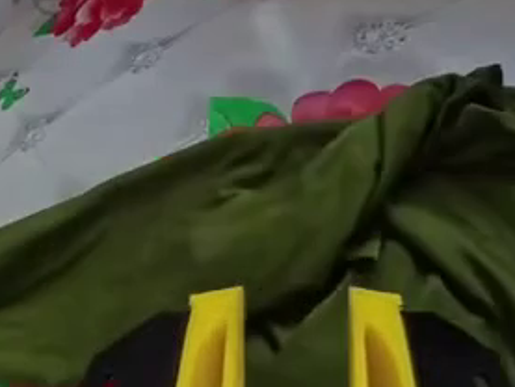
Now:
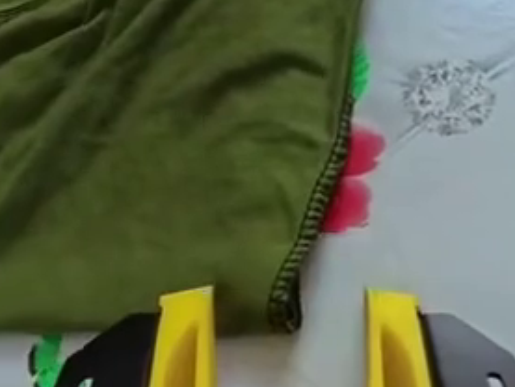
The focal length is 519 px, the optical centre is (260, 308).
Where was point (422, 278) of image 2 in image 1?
out of view
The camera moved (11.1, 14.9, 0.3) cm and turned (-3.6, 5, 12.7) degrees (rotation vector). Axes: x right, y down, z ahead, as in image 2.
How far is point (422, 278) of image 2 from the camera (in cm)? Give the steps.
In image 1: out of view, so can't triangulate
Estimated depth ≈ 17.7 cm
